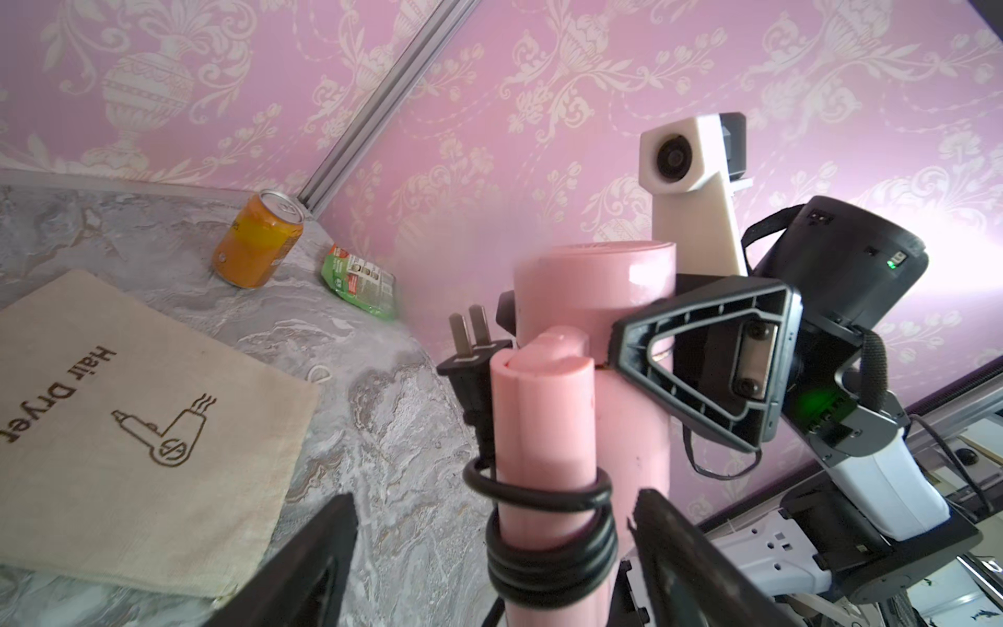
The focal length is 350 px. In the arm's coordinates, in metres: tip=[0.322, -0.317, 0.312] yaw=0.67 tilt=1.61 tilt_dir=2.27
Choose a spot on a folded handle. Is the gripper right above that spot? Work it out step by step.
Folded handle: at (541, 414)
Where the gripper would land: below the picture
Error right in the picture ≈ -0.006 m
Error up in the picture ≈ 0.012 m
Picture right, in the arm's axes = (cos(yaw), sin(yaw)) = (cos(0.67), sin(0.67)) = (0.784, 0.621)
Picture up, in the arm's axes = (-sin(yaw), cos(yaw)) = (-0.621, 0.784)
Move = error right * picture right + error up * picture up = -0.006 * (0.784, 0.621) + 0.012 * (-0.621, 0.784) = (-0.012, 0.006) m
Goal = tip + move = (0.322, -0.317) + (-0.012, 0.006) = (0.310, -0.311) m
Length of the move = sqrt((-0.012)^2 + 0.006^2) = 0.013 m
Lined up (within 0.02 m)? 0.013 < 0.02, so yes
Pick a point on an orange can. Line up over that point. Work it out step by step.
Orange can: at (257, 241)
Where the gripper would land: below the picture
Error right in the picture ≈ -0.186 m
Error up in the picture ≈ 0.346 m
Picture right, in the arm's axes = (cos(yaw), sin(yaw)) = (cos(0.67), sin(0.67)) = (0.784, 0.621)
Picture up, in the arm's axes = (-sin(yaw), cos(yaw)) = (-0.621, 0.784)
Move = error right * picture right + error up * picture up = -0.186 * (0.784, 0.621) + 0.346 * (-0.621, 0.784) = (-0.361, 0.156) m
Goal = tip + move = (0.322, -0.317) + (-0.361, 0.156) = (-0.039, -0.161) m
Length of the move = sqrt((-0.361)^2 + 0.156^2) = 0.393 m
Lined up before the move (within 0.02 m)? 0.393 >= 0.02, so no
